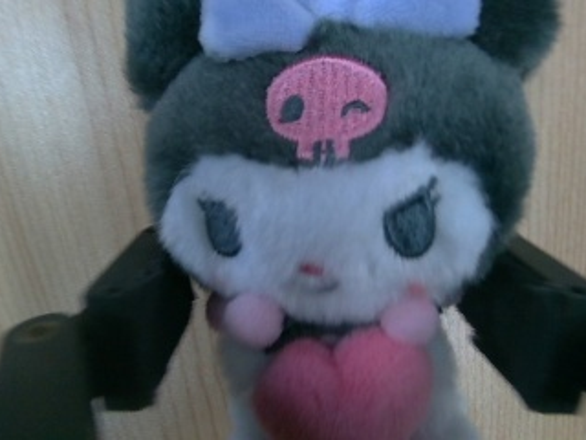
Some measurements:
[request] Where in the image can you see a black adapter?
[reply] I can't tell, because I don't see any black adapter.
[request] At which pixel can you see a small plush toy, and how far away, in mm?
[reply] <325, 228>, 63 millimetres
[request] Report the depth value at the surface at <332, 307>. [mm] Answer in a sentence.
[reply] The camera is 67 millimetres from the surface at <332, 307>.
